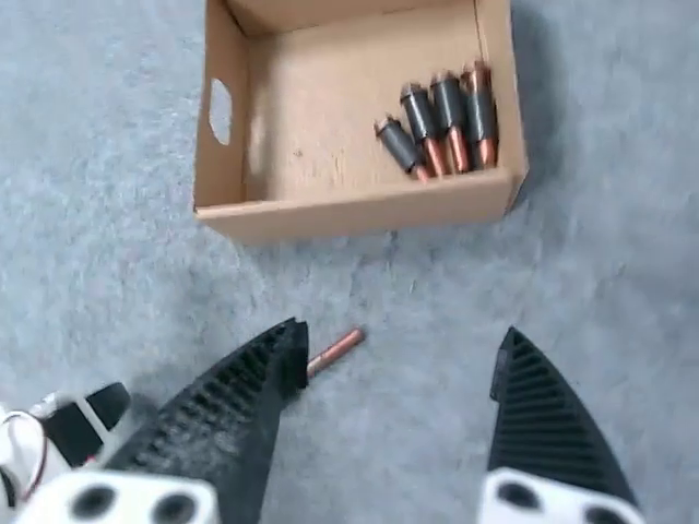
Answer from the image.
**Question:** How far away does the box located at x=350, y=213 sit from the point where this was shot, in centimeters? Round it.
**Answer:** 29 centimeters

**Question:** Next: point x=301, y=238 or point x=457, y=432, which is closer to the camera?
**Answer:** point x=457, y=432

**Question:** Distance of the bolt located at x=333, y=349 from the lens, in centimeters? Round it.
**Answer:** 31 centimeters

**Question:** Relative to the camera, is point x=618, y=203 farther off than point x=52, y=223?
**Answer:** no

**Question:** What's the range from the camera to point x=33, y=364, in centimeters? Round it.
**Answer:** 39 centimeters

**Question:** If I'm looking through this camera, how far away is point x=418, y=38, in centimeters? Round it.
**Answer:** 36 centimeters

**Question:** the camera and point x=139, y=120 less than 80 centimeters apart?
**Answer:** yes

